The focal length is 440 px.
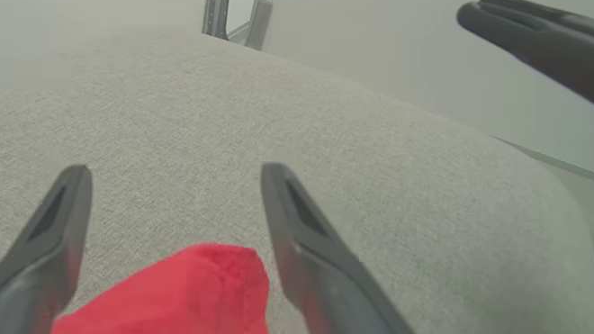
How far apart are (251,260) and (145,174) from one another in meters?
0.105

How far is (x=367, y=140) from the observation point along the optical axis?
386mm

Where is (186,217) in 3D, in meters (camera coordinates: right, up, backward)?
(-0.062, -0.029, -0.249)

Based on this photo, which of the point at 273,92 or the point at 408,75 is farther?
the point at 408,75

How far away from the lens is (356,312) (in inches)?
2.82

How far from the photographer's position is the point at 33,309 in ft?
0.208

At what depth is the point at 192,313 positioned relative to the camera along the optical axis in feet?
0.498

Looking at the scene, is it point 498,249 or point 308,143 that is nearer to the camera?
point 498,249

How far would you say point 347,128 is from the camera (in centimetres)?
39.7

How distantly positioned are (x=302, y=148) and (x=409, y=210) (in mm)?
86

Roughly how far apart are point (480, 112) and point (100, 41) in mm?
885

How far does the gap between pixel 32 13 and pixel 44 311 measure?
76.6cm

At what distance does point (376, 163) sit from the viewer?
0.359 meters

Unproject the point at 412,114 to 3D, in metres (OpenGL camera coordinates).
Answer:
(0.107, 0.051, -0.456)

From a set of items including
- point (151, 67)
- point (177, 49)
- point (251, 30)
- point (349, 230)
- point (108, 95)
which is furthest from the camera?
point (251, 30)

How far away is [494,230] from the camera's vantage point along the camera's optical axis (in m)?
0.326

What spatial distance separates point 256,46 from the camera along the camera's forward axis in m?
1.202

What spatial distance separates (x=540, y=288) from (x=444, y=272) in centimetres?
5.9

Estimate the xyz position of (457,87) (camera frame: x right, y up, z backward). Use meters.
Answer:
(0.350, 0.179, -1.083)

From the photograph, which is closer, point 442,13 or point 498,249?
point 498,249

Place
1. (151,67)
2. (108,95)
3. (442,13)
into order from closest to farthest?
(108,95), (151,67), (442,13)

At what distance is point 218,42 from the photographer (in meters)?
0.523

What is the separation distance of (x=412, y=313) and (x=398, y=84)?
3.083ft
